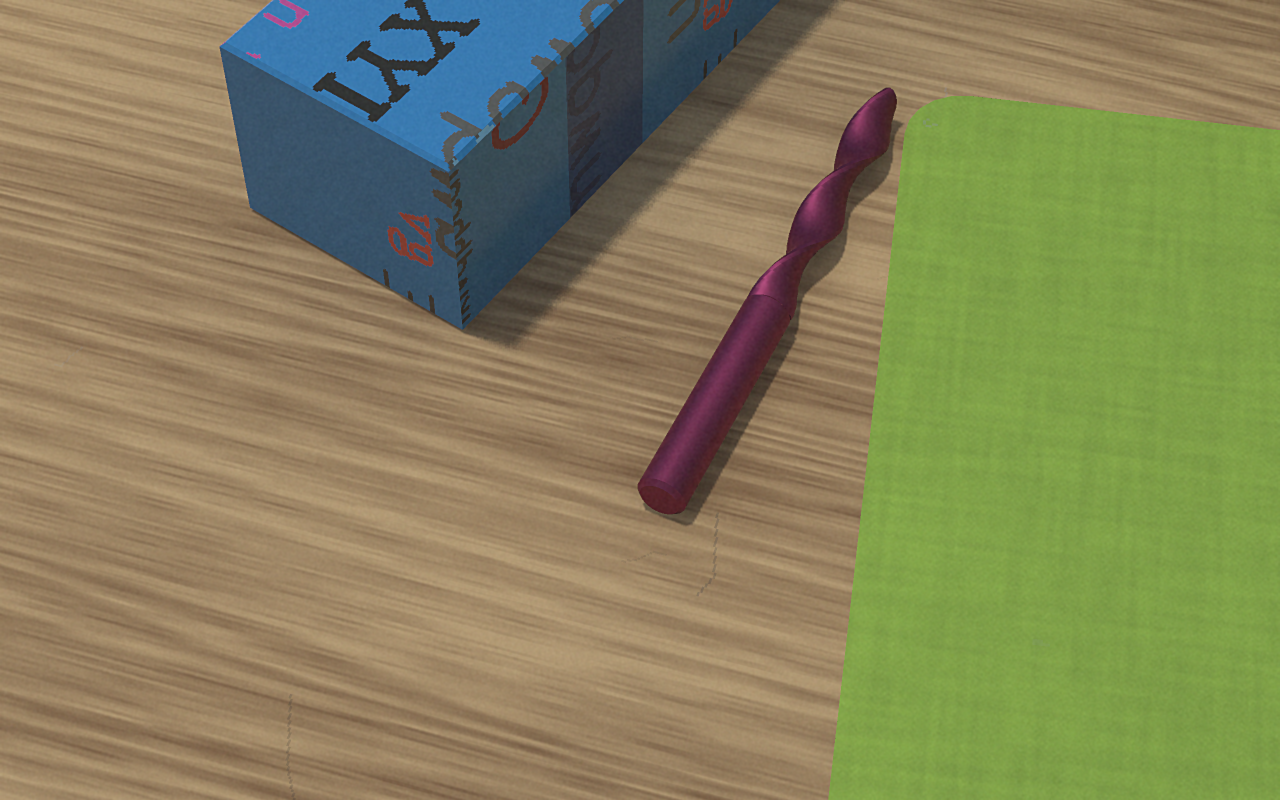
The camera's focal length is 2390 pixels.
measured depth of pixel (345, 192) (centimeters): 39.6
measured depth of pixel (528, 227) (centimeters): 40.6
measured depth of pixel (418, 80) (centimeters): 38.3
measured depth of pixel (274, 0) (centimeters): 39.3
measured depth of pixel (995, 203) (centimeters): 42.2
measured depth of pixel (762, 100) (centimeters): 43.7
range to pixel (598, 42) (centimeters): 39.4
